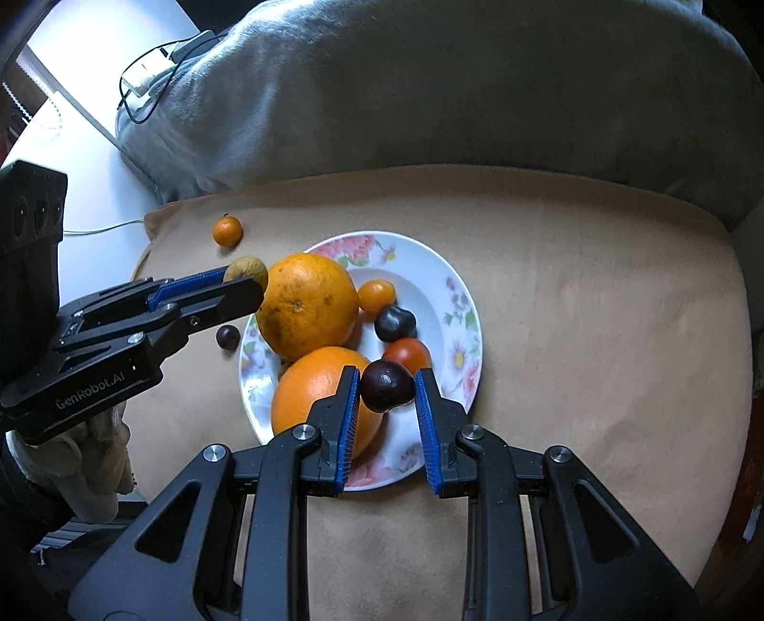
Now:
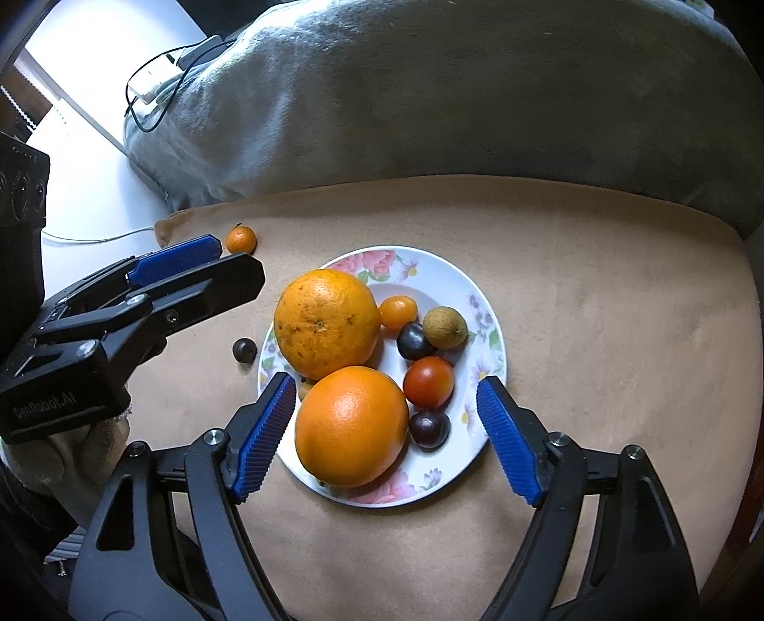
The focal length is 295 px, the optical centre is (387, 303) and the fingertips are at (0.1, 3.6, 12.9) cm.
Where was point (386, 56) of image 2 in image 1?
[369, 49]
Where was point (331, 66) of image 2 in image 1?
[315, 58]
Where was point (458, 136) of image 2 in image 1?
[441, 127]
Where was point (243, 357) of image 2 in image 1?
[226, 344]
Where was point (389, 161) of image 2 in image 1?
[374, 151]
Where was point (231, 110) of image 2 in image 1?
[220, 102]
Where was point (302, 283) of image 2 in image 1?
[282, 266]
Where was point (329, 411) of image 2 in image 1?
[303, 389]
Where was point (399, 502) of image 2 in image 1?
[374, 485]
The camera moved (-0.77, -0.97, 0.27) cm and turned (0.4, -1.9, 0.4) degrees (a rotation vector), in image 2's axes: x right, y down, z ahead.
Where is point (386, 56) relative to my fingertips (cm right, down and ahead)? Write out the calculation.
Same point in image 1: (369, 49)
Lens distortion: too large to triangulate
Estimated depth ≈ 13.6 cm
Right of the camera ≈ -0.1 cm
Down from the camera ≈ -15.4 cm
From the fingertips = (right, down, depth) − fingertips = (-0.1, -15.4, 13.6) − (0.1, 3.6, 12.9) = (-0.2, -19.0, 0.7) cm
Is that point where the fingertips would close? no
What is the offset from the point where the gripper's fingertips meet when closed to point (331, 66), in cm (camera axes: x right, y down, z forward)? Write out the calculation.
Same point in image 1: (315, 58)
Lens distortion: too large to triangulate
Estimated depth ≈ 14.6 cm
Right of the camera ≈ -3.7 cm
Down from the camera ≈ -15.7 cm
From the fingertips = (right, down, depth) − fingertips = (-3.7, -15.7, 14.6) − (0.1, 3.6, 12.9) = (-3.8, -19.3, 1.7) cm
Is that point where the fingertips would close? no
